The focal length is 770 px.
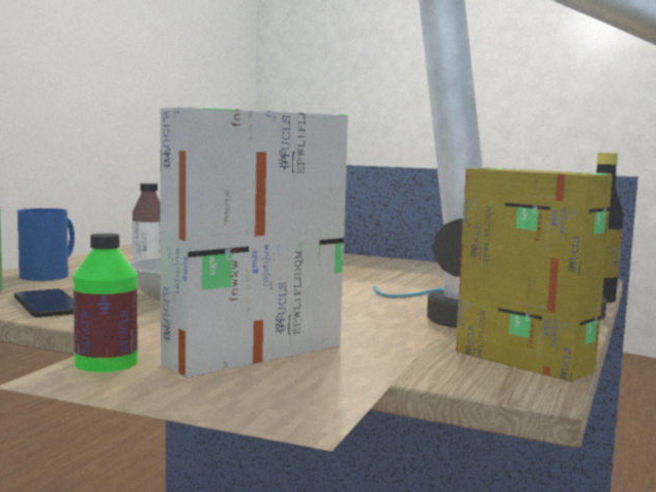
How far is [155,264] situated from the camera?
47.02 inches

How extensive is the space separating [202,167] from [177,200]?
0.138ft

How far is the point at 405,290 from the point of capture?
1.257m

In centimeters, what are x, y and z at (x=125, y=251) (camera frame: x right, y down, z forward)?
(-41.9, 1.2, 156.6)

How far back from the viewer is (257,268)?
815 mm

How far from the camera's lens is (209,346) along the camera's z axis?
0.786m

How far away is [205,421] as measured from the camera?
2.159 ft

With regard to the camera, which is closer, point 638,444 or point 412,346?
point 412,346

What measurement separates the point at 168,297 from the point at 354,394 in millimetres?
215

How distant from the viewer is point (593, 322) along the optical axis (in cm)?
82.8

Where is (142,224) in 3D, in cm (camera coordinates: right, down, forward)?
(-31.3, -3.6, 128.4)

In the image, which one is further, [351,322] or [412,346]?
[351,322]

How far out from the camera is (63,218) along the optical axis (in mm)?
1248

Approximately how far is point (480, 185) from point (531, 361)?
0.657 feet

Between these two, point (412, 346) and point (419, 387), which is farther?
point (412, 346)

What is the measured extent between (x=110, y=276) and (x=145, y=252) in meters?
0.528

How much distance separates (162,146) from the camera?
77.6 centimetres
